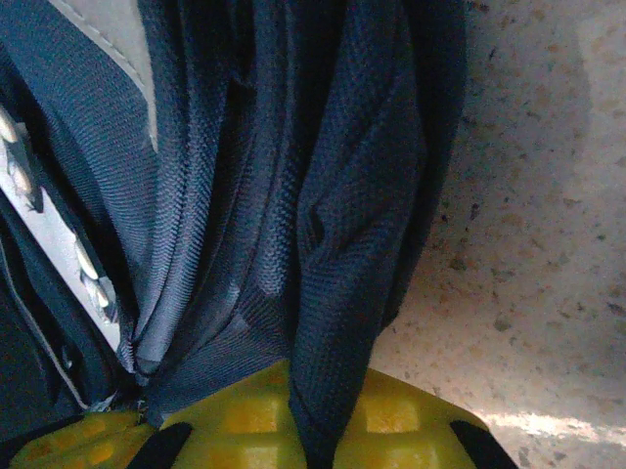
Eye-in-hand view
Range to the spot at (548, 434) (centimetres)? Use a full sentence.
Answer:
From the viewpoint of this photo, the spot at (548, 434) is 9.0 cm away.
Given the spot at (202, 289) and the spot at (425, 139), return the one farther from the camera. Use a full sentence.
Answer:
From the camera's viewpoint, the farther of the spot at (202, 289) and the spot at (425, 139) is the spot at (202, 289).
Distance of the spot at (426, 63) from camera < 10 cm? (yes/no)
Answer:
yes
quick q: the spot at (590, 403) under 6 cm from the cam? (yes/no)
Answer:
no
Compute the depth of the spot at (133, 29) in camera coordinates. Use centimetres. Use a full sentence.
Answer:
Looking through the camera, the spot at (133, 29) is about 7.6 cm away.
How far is the spot at (495, 229) from where the picture was taken (centimetres)? Use a full sentence.
Answer:
The spot at (495, 229) sits 8.6 cm from the camera.
